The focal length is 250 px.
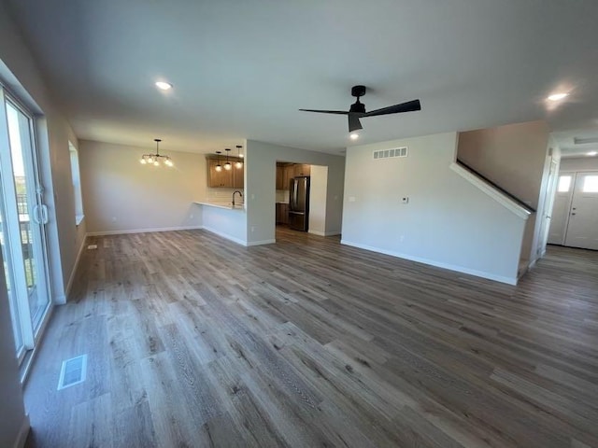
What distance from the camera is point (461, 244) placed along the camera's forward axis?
4473 mm

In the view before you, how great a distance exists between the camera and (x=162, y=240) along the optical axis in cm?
641

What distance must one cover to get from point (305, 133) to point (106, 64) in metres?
3.21

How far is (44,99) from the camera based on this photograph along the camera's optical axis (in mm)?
2664

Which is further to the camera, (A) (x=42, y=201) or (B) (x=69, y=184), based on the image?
(B) (x=69, y=184)

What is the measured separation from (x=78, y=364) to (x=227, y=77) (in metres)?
2.83

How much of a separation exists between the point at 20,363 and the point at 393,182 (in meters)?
5.74

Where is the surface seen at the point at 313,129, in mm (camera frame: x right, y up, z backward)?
(260, 1701, -4465)

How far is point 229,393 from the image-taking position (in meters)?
1.71

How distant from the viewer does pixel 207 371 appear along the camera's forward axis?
1.90 metres

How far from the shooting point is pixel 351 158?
6.17 meters

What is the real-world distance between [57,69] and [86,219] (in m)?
5.31

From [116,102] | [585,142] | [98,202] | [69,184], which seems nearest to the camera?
[116,102]

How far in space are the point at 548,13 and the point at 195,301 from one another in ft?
12.8

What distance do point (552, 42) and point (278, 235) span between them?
6354 millimetres

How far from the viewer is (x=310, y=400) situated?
1.67 m

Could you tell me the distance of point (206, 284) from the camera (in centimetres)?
361

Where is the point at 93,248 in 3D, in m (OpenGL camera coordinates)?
(-4.43, -0.54, -5.38)

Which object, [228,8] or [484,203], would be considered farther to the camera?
[484,203]

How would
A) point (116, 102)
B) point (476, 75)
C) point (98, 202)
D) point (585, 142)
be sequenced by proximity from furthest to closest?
point (98, 202) → point (585, 142) → point (116, 102) → point (476, 75)

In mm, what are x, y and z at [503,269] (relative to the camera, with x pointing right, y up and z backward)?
(3325, -738, -4055)

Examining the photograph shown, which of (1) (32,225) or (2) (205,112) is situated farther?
(2) (205,112)

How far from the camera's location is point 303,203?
8.12 m
